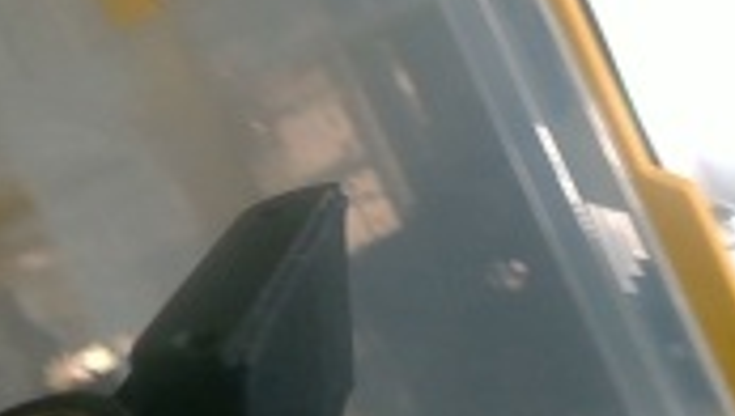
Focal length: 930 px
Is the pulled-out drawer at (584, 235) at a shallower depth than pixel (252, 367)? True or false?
False
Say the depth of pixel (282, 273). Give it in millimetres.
Approx. 83 millimetres
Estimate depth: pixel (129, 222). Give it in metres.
Approx. 0.243 metres
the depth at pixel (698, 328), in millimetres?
Approx. 207 millimetres
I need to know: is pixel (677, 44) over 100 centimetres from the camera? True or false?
True
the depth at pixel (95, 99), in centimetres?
Approx. 24.2 centimetres
